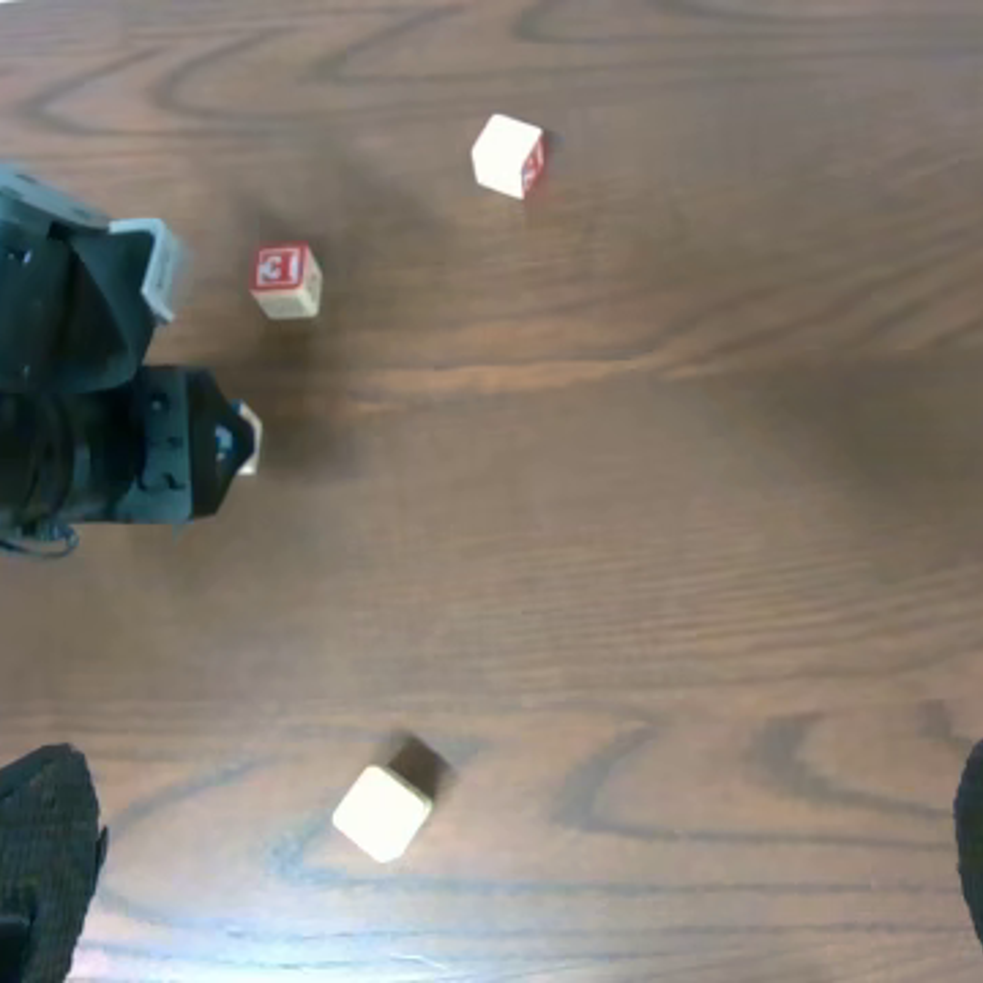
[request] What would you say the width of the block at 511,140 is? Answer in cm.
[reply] 4.0
